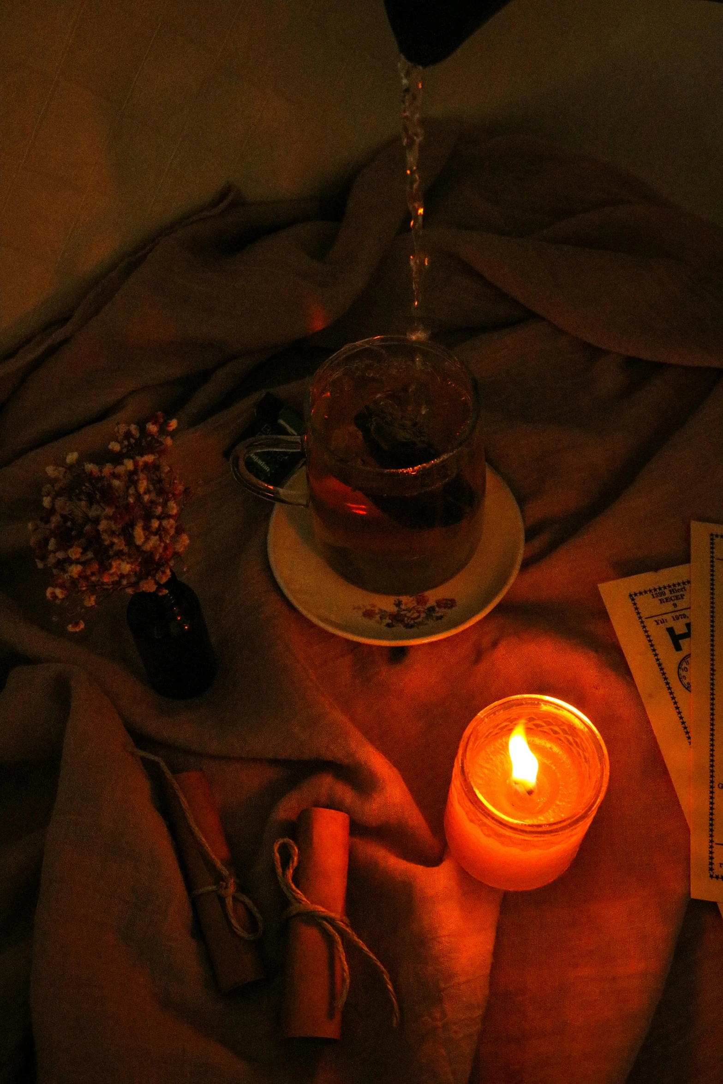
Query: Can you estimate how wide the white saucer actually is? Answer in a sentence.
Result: The width across the white saucer works out to 12.1 cm.
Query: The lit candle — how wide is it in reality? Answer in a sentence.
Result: The span of the lit candle from edge to edge is 6.4 cm.
